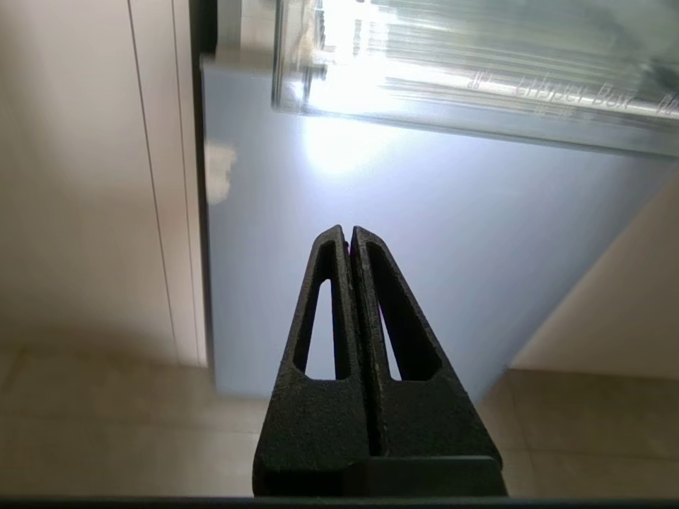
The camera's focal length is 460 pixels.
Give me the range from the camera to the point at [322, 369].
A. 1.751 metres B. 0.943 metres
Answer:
B.
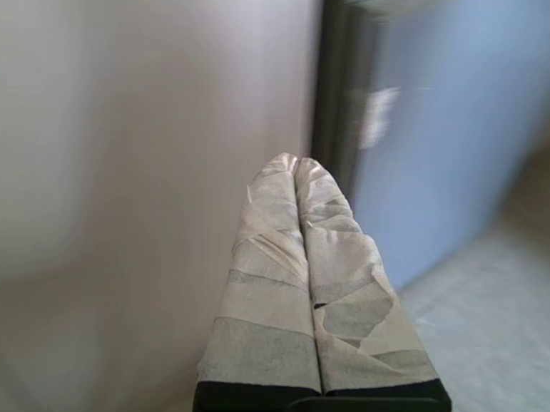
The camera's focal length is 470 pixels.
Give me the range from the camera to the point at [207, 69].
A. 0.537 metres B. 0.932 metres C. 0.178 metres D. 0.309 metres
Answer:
A.
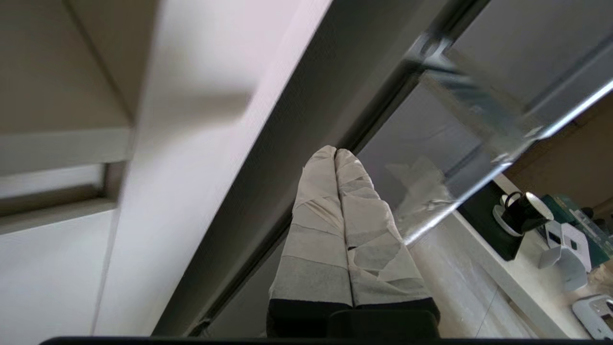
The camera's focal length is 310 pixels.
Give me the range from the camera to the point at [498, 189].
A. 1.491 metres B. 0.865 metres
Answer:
B.
